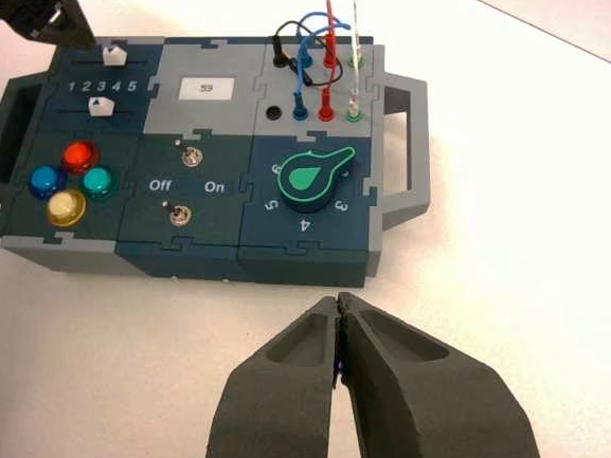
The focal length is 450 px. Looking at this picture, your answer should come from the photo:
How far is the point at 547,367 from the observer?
37.7 cm

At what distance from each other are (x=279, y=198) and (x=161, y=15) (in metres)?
0.353

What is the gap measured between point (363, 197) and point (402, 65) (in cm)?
22.7

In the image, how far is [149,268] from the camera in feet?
1.260

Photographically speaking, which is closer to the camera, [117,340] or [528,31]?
[117,340]

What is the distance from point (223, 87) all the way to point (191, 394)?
0.275 metres

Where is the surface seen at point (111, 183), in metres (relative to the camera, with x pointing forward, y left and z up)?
(0.373, 0.160, 0.038)

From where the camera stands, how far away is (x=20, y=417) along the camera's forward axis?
39.8cm

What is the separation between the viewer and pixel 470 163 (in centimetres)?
45.2

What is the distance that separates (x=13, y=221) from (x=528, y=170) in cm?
47.2

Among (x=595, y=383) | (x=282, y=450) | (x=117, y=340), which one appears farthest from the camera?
(x=117, y=340)

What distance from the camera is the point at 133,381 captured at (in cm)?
40.2

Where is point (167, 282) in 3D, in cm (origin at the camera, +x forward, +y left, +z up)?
(43.3, 13.2, -5.2)

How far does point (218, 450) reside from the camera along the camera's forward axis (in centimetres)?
6.9

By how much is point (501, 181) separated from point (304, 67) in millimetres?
221

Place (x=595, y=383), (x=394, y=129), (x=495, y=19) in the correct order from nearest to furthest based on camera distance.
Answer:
(x=595, y=383) < (x=394, y=129) < (x=495, y=19)

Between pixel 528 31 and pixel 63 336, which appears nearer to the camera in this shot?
pixel 63 336

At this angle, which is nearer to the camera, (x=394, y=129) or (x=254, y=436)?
(x=254, y=436)

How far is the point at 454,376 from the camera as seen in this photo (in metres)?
0.081

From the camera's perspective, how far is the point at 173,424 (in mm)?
386

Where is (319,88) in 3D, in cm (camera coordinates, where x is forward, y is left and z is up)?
(39.5, -1.2, 12.3)

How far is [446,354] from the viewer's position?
0.297 ft

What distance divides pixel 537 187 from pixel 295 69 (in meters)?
0.258
